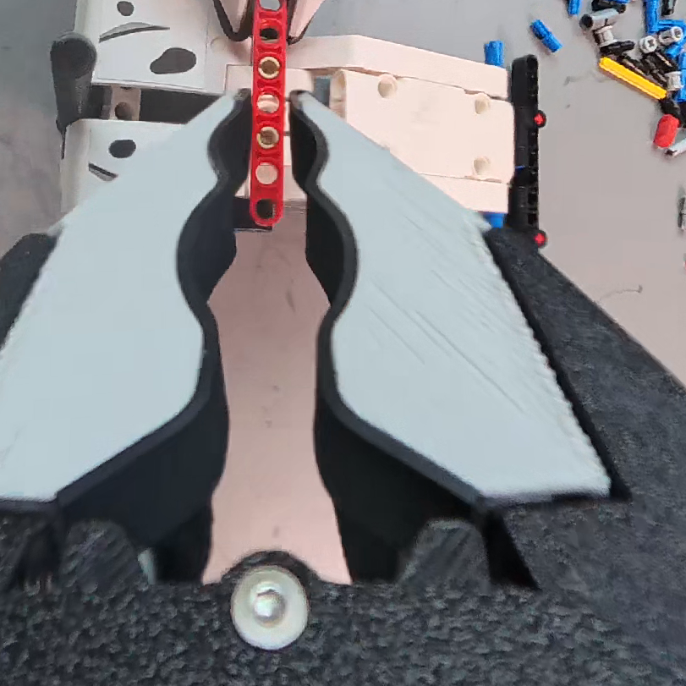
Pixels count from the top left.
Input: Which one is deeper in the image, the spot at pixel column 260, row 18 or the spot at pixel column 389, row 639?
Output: The spot at pixel column 260, row 18 lies farther out.
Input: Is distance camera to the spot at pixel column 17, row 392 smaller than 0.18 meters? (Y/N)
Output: Y.
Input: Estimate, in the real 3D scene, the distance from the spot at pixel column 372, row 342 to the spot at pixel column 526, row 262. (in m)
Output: Close to 0.026 meters.
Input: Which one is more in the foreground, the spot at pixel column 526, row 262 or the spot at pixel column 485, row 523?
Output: That would be the spot at pixel column 485, row 523.
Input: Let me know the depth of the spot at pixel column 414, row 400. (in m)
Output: Somewhere near 0.077 meters.
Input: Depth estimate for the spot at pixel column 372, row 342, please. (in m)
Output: It's about 0.082 meters away.
